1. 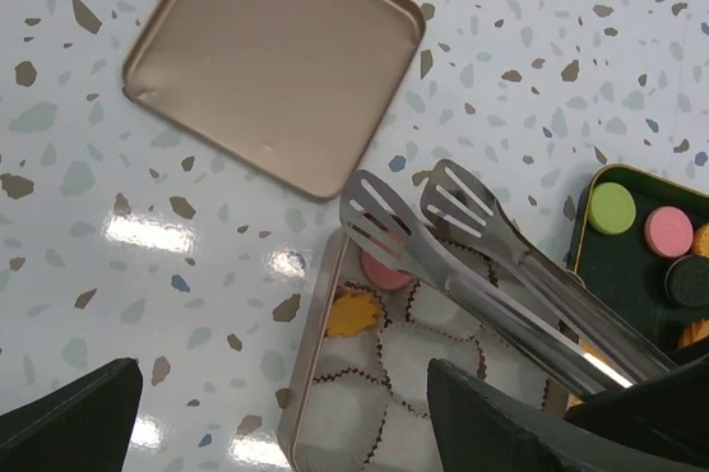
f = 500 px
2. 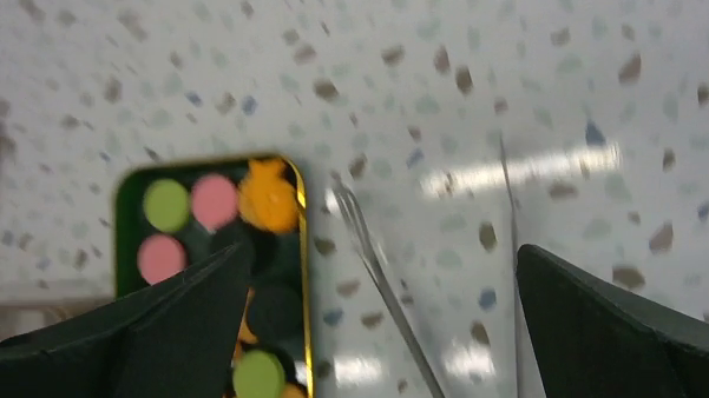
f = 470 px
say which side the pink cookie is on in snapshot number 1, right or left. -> Right.
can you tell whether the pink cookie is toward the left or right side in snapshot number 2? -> Left.
